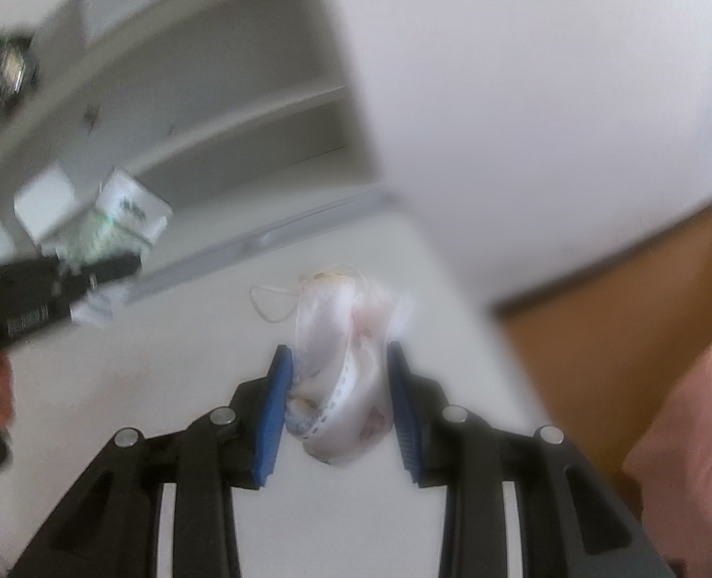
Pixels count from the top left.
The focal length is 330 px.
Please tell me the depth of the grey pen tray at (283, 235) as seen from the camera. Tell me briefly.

Approximately 350 mm.

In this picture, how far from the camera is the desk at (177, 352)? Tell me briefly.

The desk at (177, 352) sits about 267 mm away.

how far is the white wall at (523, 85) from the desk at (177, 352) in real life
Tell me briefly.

About 658 mm.

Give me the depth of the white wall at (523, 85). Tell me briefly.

About 451 mm.

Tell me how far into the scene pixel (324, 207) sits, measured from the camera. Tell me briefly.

About 368 mm from the camera.

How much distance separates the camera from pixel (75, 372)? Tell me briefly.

Roughly 279 mm from the viewpoint.

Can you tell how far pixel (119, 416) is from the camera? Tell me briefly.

About 227 mm.

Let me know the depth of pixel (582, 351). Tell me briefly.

Close to 802 mm.

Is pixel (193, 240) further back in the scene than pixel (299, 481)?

yes

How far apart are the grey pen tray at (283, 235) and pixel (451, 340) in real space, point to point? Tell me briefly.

The distance is about 218 mm.

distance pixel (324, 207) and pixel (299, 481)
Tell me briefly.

I'd say 287 mm.

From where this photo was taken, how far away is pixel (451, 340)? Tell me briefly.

Looks like 215 mm.

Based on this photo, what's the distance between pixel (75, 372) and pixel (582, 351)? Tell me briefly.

1148 mm

